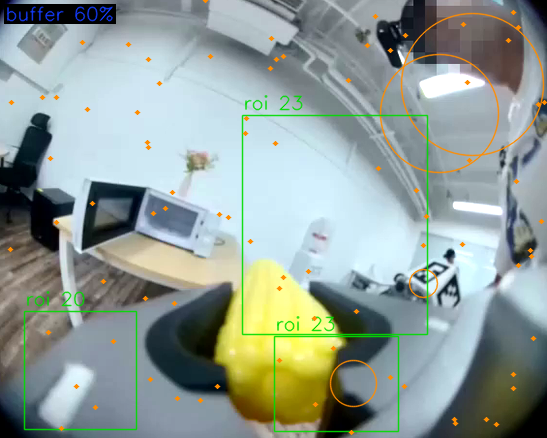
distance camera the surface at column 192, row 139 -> 1.20 m
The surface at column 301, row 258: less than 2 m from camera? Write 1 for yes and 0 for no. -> 1
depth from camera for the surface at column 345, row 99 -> 1.36 m
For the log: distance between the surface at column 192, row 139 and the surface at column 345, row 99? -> 1.83 m
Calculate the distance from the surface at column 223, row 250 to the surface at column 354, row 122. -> 2.76 m
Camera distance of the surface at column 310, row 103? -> 1.65 m
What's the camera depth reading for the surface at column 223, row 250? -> 0.97 m
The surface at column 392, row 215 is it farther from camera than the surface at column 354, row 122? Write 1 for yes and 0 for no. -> 1
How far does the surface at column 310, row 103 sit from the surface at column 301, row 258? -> 2.07 m
